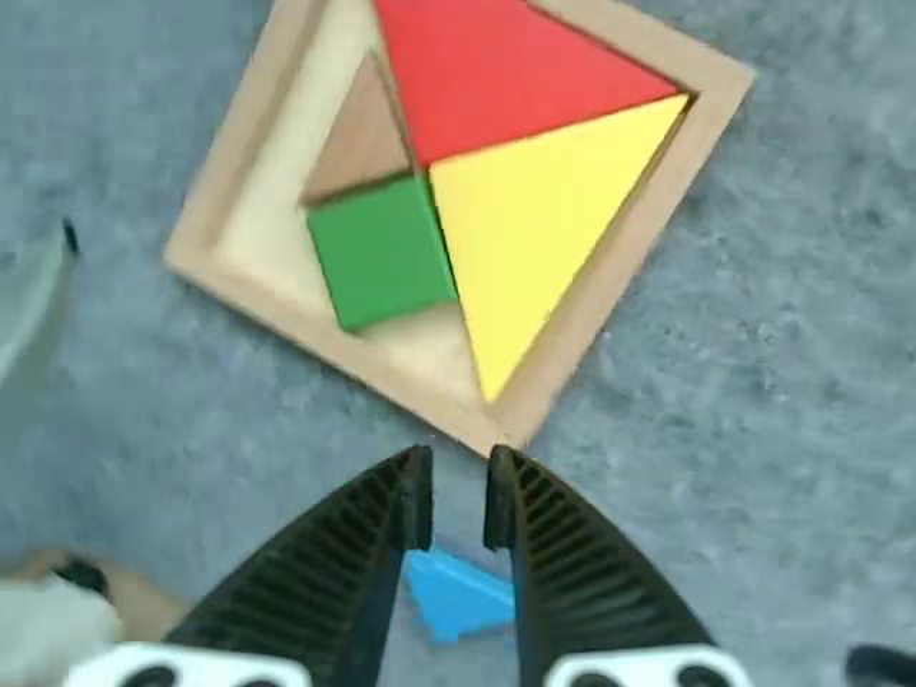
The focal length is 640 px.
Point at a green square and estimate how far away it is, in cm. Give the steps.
Location: (379, 251)
Opposite edges: (362, 185), (401, 316)
Apparent span = √((401 − 362)² + (316 − 185)²) = 137 px
Physical span ≈ 3.7 cm
Depth = focal length × physical span ÷ apparent span = 640 × 3.7 ÷ 137 = 17.3 cm
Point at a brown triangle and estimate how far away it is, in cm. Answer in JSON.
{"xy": [365, 143], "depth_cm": 17.3}
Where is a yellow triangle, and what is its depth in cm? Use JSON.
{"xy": [544, 231], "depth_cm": 16.7}
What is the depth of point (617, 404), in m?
0.179
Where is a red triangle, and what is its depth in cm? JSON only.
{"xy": [515, 73], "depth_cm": 16.3}
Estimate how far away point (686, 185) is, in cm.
16.1
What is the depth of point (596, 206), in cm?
16.5
